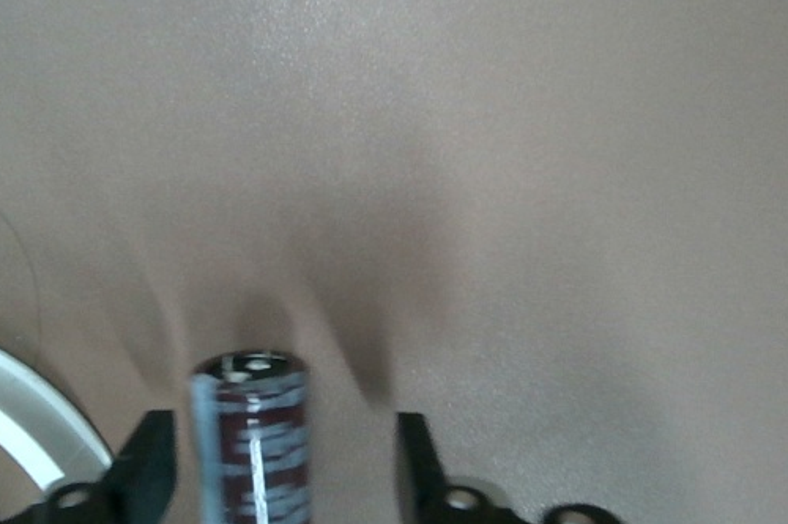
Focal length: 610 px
Q: I want to know how far the capacitor at [248, 394] is from the camera. Answer in m. Roughly is fine. Return JSON.
A: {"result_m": 0.15}
Q: What's the vertical misalignment between the gripper heading and the capacitor at [248, 394], seen in the wrist cam? Answer in m. Roughly is fine. Return JSON. Count down as positive.
A: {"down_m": -0.02}
